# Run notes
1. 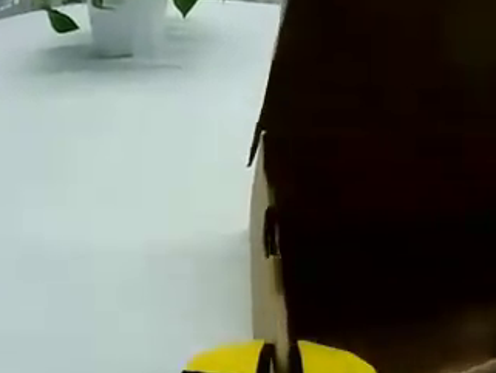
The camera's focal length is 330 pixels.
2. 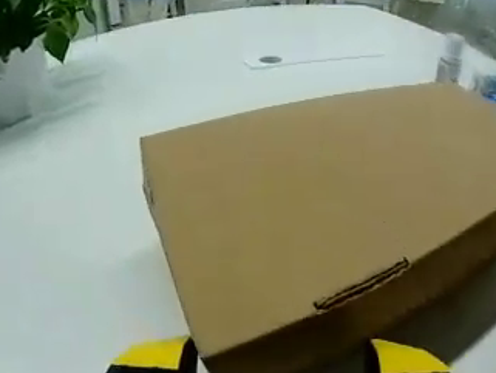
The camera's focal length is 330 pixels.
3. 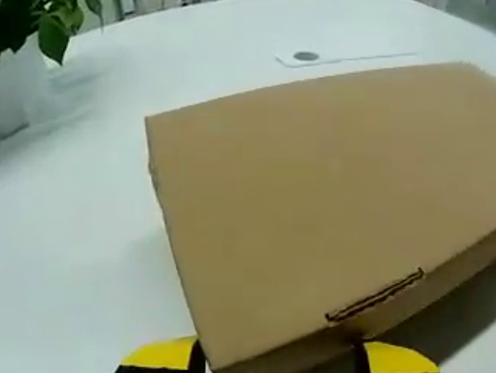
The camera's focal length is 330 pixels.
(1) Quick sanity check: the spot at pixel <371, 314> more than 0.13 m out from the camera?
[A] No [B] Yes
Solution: [A] No
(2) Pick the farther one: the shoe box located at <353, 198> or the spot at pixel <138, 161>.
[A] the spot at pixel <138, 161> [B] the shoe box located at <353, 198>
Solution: [A] the spot at pixel <138, 161>
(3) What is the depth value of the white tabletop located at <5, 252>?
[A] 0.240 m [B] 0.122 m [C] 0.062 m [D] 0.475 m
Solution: [A] 0.240 m
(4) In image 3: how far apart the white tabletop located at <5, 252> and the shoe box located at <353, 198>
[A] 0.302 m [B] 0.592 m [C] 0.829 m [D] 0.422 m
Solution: [A] 0.302 m
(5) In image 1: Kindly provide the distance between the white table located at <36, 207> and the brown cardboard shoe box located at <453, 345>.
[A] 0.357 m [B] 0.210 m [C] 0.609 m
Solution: [A] 0.357 m
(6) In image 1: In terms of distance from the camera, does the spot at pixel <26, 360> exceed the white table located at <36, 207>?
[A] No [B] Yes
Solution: [A] No
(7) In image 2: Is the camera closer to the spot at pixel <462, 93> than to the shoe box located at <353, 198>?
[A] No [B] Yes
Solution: [A] No
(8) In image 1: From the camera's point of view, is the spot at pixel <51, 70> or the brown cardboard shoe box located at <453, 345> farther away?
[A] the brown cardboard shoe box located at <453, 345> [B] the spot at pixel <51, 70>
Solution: [B] the spot at pixel <51, 70>
